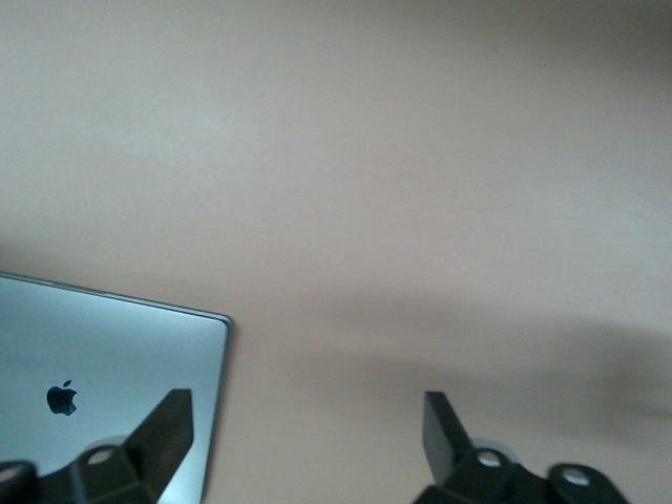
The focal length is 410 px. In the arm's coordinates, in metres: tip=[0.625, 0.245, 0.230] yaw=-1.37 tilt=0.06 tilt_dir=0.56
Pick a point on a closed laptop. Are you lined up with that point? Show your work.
Closed laptop: at (104, 378)
Spot straight below the gripper: (330, 299)
Offset right in the image ≈ -0.224 m
Offset up in the image ≈ -0.074 m
Image right, in the arm's axes = (cos(yaw), sin(yaw)) = (cos(-1.37), sin(-1.37)) = (0.199, -0.980)
Image up, in the arm's axes = (-sin(yaw), cos(yaw)) = (0.980, 0.199)
Move = offset right × image right + offset up × image up = -0.224 × (0.199, -0.980) + (-0.074) × (0.980, 0.199) = (-0.117, 0.205) m
Goal = tip + move = (0.625, 0.245) + (-0.117, 0.205) = (0.508, 0.450) m
Distance to move = √((-0.117)² + 0.205²) = 0.236 m
Lined up (within 0.02 m)? 0.236 ≥ 0.02, so no
